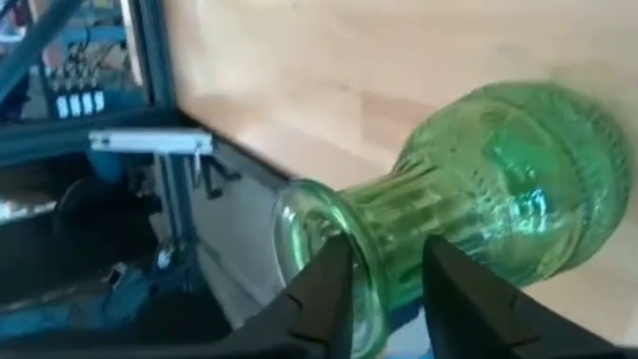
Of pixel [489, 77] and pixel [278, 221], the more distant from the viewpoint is pixel [489, 77].
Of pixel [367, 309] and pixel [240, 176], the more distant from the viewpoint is pixel [240, 176].
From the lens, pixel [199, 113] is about 0.521 m away.
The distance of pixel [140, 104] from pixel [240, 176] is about 0.206 m.
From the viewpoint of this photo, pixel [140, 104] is 0.585 m away.
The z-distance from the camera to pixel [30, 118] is 0.514 m.
